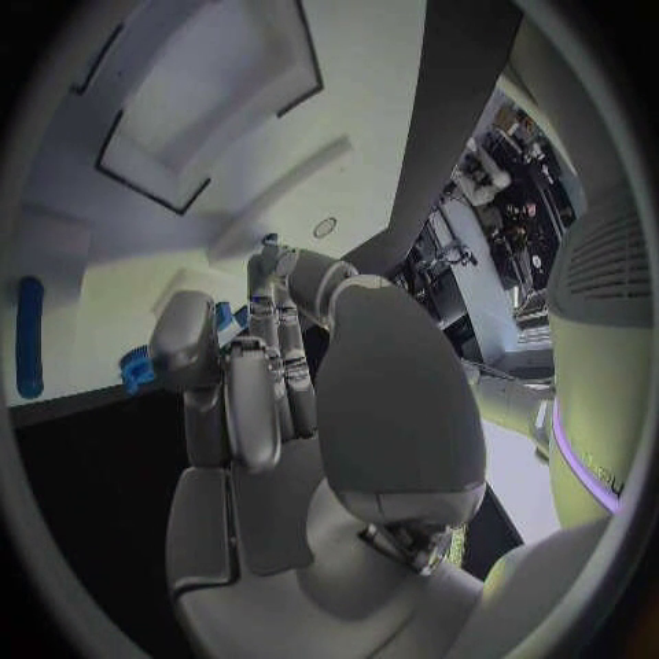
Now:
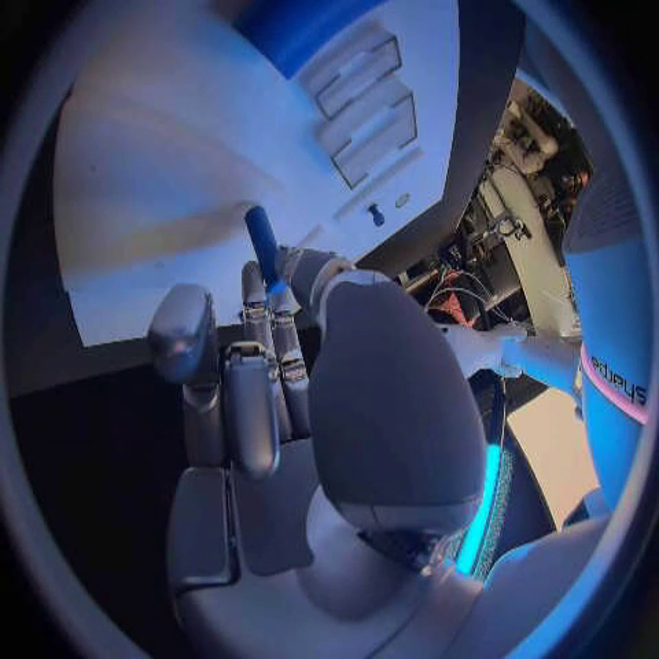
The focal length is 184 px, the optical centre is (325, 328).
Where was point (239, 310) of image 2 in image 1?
[121, 368]
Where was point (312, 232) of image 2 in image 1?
[176, 278]
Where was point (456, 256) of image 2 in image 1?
[402, 284]
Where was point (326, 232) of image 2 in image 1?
[201, 275]
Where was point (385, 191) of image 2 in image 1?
[290, 209]
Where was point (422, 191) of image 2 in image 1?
[360, 212]
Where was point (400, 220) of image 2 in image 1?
[329, 251]
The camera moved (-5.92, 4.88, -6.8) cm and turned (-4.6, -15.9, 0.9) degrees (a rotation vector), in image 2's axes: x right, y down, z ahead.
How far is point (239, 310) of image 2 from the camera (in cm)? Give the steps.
In image 1: (121, 368)
Lens distortion: too large to triangulate
Depth ≈ 26.0 cm
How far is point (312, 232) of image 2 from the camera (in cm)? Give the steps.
In image 1: (176, 278)
Lens distortion: too large to triangulate
Depth ≈ 19.4 cm
